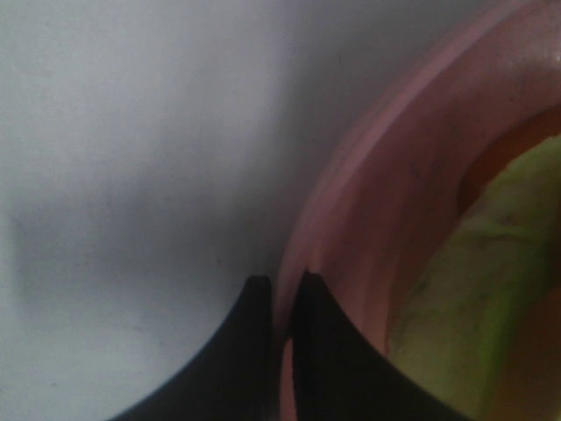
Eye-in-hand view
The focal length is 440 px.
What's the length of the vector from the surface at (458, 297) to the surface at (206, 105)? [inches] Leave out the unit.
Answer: 3.1
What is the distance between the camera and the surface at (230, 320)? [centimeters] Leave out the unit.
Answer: 9.1
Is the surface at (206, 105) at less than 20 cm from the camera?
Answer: yes
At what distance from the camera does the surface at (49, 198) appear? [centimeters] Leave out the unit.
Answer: 11.0
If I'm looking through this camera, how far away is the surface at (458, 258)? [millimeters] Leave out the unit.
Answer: 106
